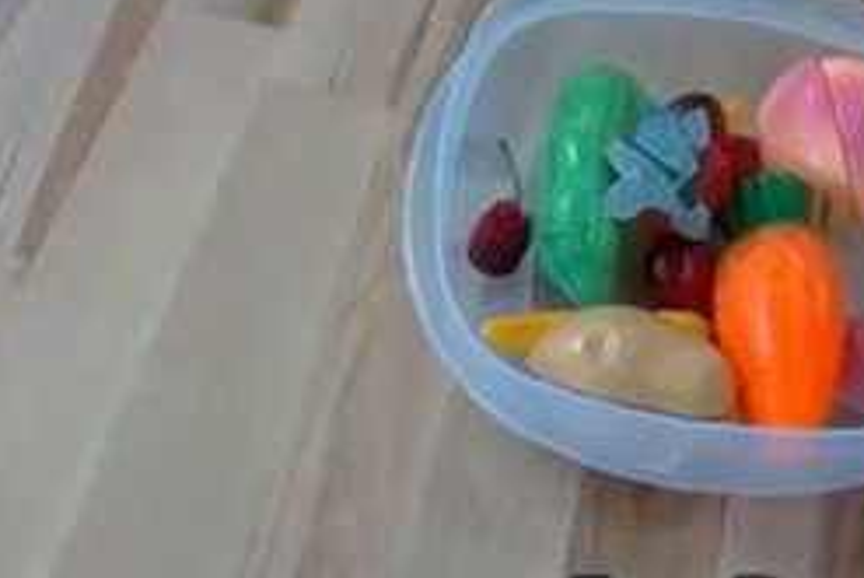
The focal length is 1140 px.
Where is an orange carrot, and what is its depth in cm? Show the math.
Pixel: (778, 289)
Edges: (715, 325), (844, 325)
Size in the image = 844 - 715 = 129 px
True size ~ 3.6 cm
Distance = focal length * true size / size in the image = 1140 * 3.6 / 129 = 31.8 cm
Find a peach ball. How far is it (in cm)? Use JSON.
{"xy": [841, 127], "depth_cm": 33.9}
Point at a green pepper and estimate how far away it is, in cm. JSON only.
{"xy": [599, 96], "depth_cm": 34.9}
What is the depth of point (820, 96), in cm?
34.5
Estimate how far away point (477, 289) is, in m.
0.352
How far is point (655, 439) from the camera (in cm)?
29.1
